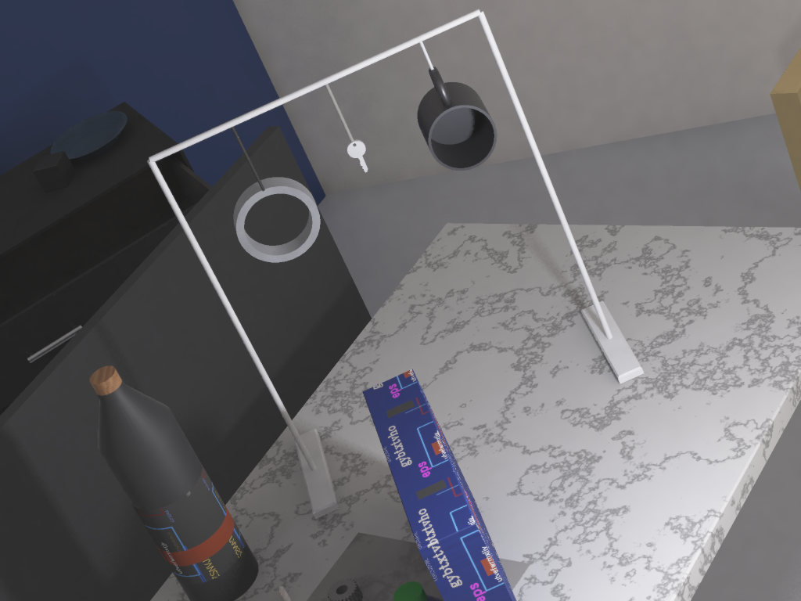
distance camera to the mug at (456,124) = 2.1 m.
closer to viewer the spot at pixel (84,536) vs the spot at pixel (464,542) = The spot at pixel (464,542).
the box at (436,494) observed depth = 1.8 m.
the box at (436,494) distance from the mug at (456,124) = 0.5 m.
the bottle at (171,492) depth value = 2.0 m.
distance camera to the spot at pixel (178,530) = 2.1 m.
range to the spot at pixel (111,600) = 2.4 m.
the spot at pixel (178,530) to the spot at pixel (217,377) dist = 0.6 m.
